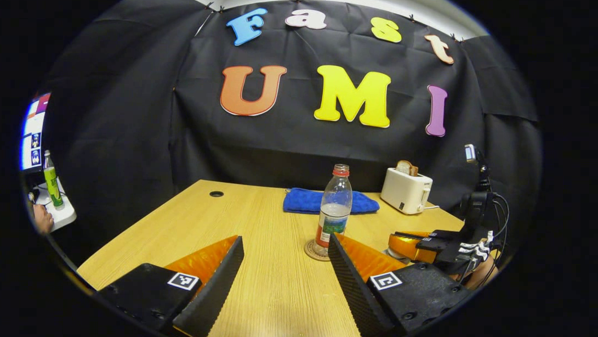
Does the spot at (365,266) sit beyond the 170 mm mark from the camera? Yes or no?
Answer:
No
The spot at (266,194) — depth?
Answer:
~658 mm
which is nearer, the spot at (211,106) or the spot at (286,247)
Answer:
The spot at (286,247)
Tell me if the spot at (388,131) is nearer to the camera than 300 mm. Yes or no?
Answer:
No
